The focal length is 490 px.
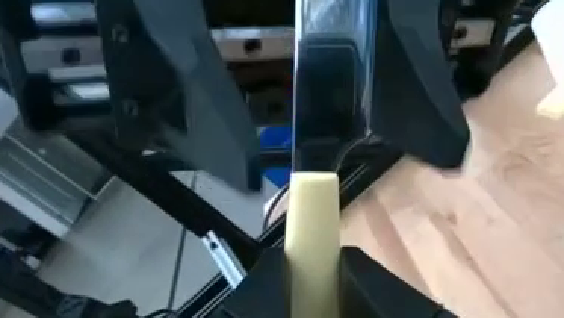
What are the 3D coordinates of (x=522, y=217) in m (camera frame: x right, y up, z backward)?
(0.199, -0.049, -0.412)

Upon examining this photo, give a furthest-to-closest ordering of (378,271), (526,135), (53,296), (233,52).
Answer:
(53,296) → (526,135) → (233,52) → (378,271)

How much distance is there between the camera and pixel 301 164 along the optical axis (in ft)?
0.341

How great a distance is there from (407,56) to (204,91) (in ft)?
0.202

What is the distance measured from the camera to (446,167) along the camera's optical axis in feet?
0.443

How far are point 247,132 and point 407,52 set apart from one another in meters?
0.058

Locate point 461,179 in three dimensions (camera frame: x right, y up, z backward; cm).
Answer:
(18.0, -2.1, -49.8)

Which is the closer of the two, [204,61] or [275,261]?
[275,261]

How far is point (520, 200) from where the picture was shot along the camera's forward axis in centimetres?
42.5

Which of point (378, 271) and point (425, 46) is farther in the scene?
point (425, 46)

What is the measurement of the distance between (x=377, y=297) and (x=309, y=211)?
2.6 cm

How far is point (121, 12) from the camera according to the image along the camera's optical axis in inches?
5.93

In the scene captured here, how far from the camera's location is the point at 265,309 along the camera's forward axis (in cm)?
7.3

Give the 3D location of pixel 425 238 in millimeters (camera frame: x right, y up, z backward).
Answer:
(140, -78, -481)

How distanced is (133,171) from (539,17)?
445 millimetres

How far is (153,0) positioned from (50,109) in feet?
0.191

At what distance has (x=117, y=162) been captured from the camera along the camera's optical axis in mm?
571

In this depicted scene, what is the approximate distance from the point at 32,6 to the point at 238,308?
132 millimetres

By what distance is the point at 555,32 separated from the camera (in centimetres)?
41.8

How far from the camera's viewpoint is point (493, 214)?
435 mm

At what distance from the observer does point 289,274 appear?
9.3 cm

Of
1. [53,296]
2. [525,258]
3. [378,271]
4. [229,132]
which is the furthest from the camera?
[53,296]

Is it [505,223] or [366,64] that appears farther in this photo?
[505,223]
